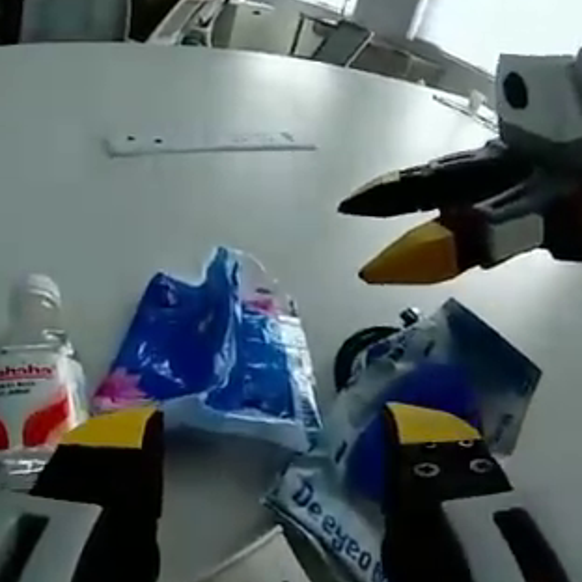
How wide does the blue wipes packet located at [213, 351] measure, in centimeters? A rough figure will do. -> 11 cm.
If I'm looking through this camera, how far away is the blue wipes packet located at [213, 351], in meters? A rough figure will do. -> 0.19 m.
